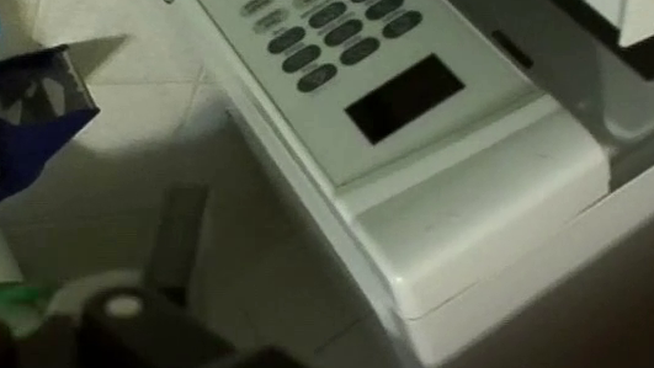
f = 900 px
[request] distance from camera to pixel (32, 244) in centimeters?
[reply] roughly 55.7 centimeters
[request] How far apart are pixel (73, 12) and pixel (260, 270) in real space, point to point in centimeters?
[reply] roughly 28.7 centimeters
[request] Estimate how far from the lens pixel (73, 12) is. Answer in centimeters.
[reply] roughly 45.9 centimeters
